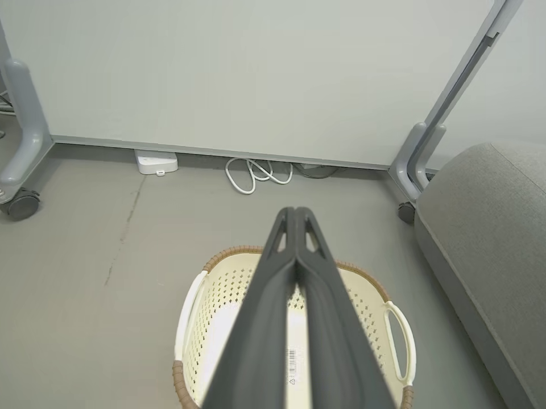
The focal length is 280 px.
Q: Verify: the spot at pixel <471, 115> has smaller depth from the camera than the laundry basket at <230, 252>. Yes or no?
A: No
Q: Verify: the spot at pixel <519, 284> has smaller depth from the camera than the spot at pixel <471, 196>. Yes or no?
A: Yes
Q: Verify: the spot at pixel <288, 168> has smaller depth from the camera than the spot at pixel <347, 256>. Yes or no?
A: No
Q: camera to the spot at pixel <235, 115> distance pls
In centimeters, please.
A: 68.2
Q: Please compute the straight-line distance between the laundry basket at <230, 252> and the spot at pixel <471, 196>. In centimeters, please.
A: 46.9
